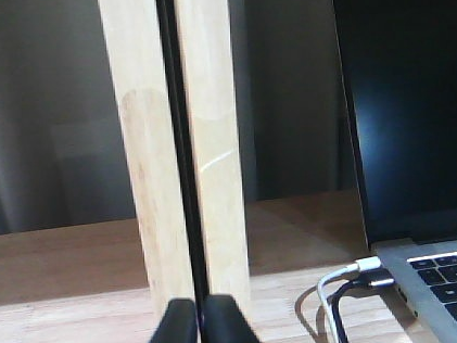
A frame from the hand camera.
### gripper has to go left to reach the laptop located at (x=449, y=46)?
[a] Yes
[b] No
[b]

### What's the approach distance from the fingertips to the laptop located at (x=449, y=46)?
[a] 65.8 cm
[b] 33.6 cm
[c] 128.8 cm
[b]

